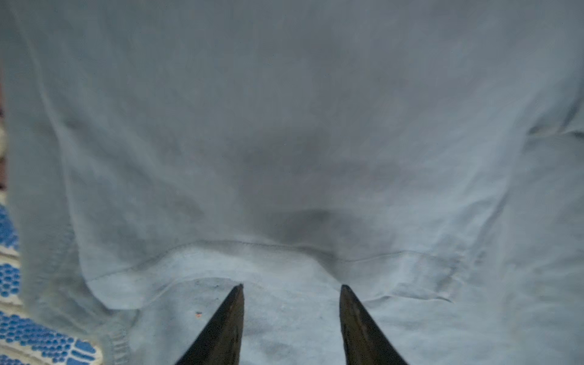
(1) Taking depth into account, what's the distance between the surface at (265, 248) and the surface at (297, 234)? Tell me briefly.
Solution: Measured point to point, the surface at (265, 248) and the surface at (297, 234) are 0.8 inches apart.
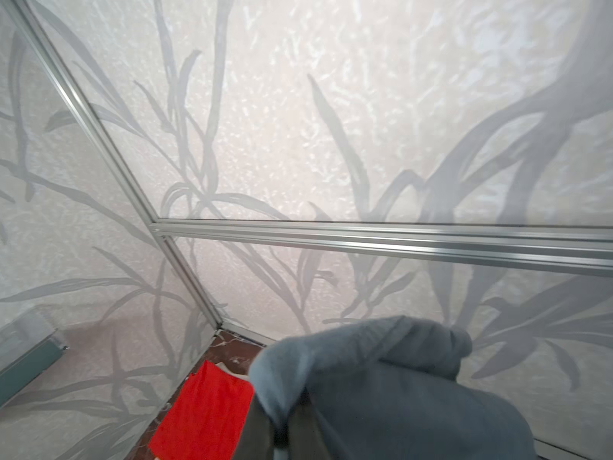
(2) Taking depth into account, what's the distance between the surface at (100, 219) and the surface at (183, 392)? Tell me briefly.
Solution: Measured point to point, the surface at (100, 219) and the surface at (183, 392) are 18.2 inches apart.
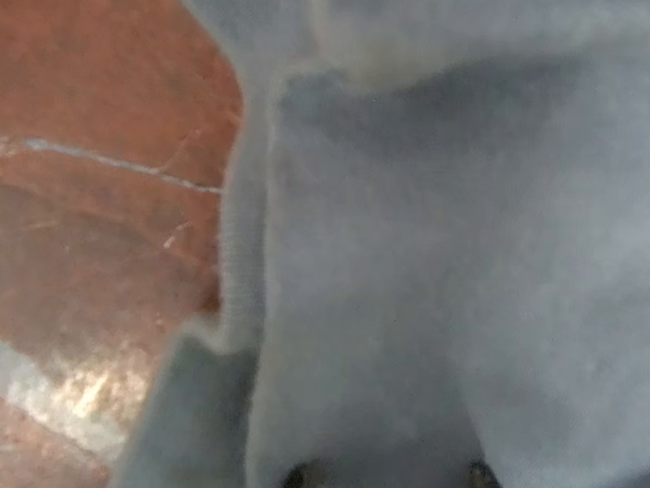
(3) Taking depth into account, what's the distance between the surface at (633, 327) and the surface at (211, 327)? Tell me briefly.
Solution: Measured point to point, the surface at (633, 327) and the surface at (211, 327) are 2.8 inches apart.
